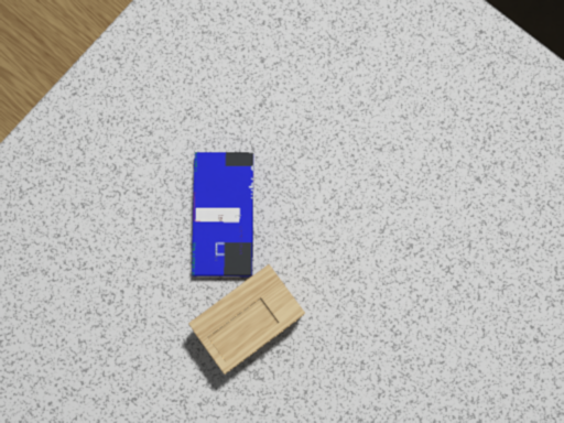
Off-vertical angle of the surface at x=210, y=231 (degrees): 90
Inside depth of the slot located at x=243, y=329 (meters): 0.005
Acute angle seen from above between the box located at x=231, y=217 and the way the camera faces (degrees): 3
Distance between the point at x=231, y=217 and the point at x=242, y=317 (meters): 0.101
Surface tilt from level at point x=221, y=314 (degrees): 0
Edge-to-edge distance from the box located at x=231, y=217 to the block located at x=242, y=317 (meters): 0.005
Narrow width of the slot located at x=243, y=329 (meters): 0.024
